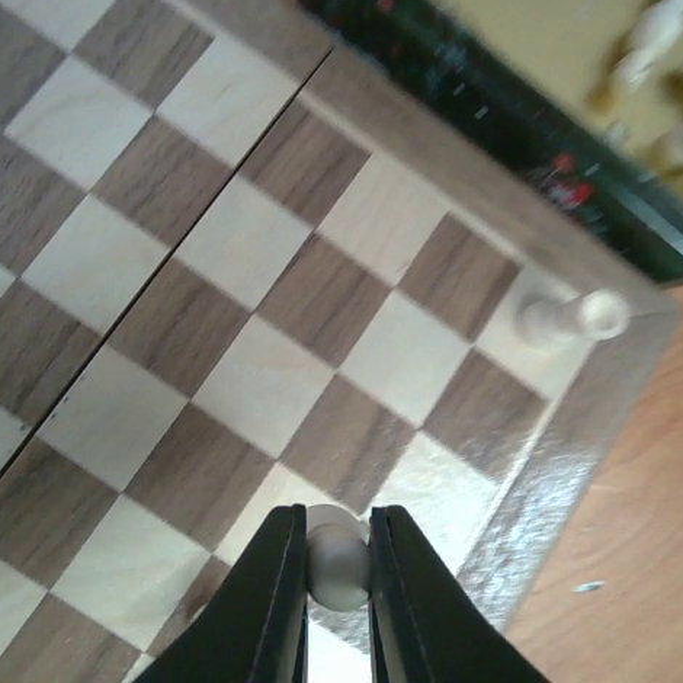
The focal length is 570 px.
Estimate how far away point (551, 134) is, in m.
0.162
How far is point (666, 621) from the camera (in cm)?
19.8
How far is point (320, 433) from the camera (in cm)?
16.3
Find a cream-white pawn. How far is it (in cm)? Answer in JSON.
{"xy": [596, 316], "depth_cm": 14.7}
